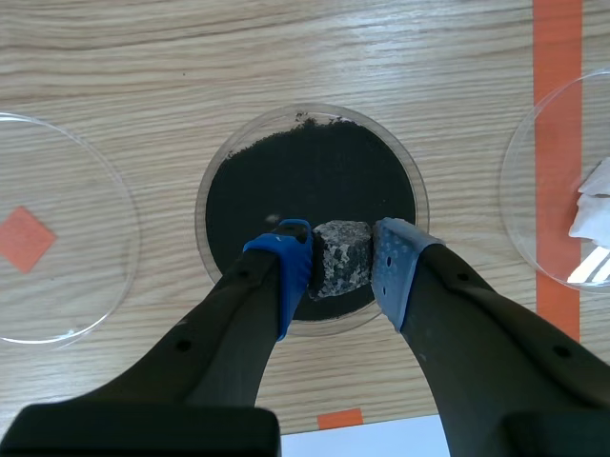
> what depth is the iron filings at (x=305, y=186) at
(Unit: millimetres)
158 mm
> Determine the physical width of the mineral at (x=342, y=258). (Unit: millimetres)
23 mm
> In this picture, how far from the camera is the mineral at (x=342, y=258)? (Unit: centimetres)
13.9 cm
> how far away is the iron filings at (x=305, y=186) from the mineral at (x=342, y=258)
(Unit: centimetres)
3.8 cm
